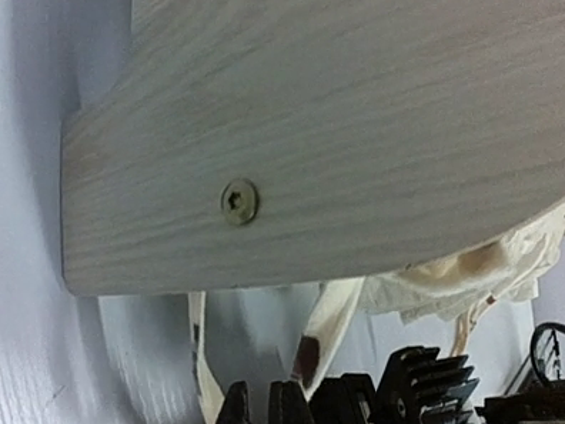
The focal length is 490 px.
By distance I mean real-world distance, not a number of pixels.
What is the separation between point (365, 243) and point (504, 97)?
0.045 metres

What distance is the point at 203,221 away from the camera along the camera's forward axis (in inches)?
5.54

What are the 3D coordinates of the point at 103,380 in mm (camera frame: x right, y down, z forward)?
(-76, 74, 192)

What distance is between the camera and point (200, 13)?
14.7 cm

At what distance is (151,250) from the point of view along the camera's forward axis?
6.04 inches

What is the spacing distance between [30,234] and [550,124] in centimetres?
18.2

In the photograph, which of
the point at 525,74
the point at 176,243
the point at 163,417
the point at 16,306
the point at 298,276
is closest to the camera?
the point at 525,74

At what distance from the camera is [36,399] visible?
0.167 meters

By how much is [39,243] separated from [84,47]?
9.5 centimetres

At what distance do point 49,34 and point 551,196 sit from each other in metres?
0.208

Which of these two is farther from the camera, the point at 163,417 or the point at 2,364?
the point at 163,417

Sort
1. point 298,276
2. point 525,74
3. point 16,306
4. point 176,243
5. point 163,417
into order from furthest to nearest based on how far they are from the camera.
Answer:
point 163,417
point 16,306
point 176,243
point 298,276
point 525,74

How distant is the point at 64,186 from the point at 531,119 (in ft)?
0.571

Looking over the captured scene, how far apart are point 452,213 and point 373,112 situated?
0.030 m

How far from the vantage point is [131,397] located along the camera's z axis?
20.0 centimetres

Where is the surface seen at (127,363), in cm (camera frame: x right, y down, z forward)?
(-6.8, 6.8, 20.3)

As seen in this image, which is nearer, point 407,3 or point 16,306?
point 407,3

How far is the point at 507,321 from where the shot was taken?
24.18 inches

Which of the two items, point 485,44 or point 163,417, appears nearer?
point 485,44

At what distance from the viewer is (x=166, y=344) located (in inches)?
8.66

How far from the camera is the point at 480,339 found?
1.713 ft

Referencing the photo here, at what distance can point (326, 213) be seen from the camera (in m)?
0.117

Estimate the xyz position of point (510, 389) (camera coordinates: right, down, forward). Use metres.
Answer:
(0.310, 0.250, 0.593)
